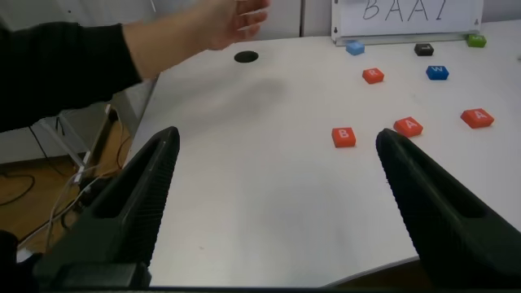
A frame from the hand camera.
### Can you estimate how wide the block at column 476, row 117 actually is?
roughly 3.5 centimetres

